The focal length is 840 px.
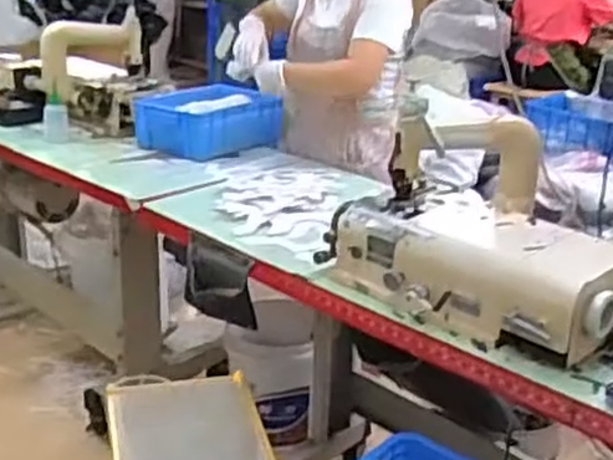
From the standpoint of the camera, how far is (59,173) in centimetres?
215.5

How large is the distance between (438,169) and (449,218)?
0.887 metres

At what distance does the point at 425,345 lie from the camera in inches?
51.41

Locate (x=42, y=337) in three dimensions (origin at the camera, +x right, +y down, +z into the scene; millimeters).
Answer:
(-786, 321, 2532)

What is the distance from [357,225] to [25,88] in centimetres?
132.2

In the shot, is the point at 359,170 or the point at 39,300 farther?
the point at 39,300

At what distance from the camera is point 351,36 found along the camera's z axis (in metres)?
1.832

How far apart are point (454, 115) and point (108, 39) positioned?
39.27 inches

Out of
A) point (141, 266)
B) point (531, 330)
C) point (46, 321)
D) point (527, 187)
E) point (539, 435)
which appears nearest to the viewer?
point (531, 330)

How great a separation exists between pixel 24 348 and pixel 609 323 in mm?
1905

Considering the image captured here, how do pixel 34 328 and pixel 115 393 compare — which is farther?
pixel 34 328

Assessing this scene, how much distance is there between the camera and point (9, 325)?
2586 mm

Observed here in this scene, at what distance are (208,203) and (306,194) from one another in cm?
20.3

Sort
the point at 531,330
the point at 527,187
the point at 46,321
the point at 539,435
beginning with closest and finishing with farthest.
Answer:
the point at 531,330
the point at 527,187
the point at 539,435
the point at 46,321

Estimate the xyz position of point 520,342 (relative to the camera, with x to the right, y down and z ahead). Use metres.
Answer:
(0.316, 0.166, 1.230)

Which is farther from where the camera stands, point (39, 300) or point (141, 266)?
point (39, 300)

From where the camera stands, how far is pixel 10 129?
2.253 metres

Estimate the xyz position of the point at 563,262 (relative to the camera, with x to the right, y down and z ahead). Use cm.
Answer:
(37.7, 4.8, 121.8)

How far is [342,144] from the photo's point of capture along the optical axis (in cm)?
195.9

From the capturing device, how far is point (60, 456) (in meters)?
2.179

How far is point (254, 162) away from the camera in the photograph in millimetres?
1991

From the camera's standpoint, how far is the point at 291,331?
2083mm

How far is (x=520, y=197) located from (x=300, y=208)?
0.464 metres
